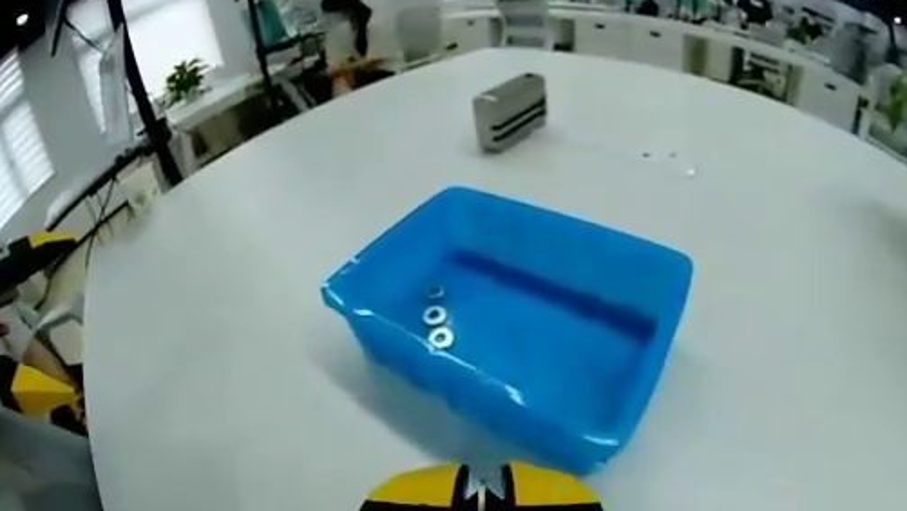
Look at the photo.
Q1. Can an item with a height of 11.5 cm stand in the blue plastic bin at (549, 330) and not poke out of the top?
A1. no

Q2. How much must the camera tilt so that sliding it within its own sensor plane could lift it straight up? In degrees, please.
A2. 39 degrees

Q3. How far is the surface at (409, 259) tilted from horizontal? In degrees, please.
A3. 85 degrees

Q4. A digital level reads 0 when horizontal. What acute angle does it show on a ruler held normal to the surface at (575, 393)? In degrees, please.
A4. 90 degrees

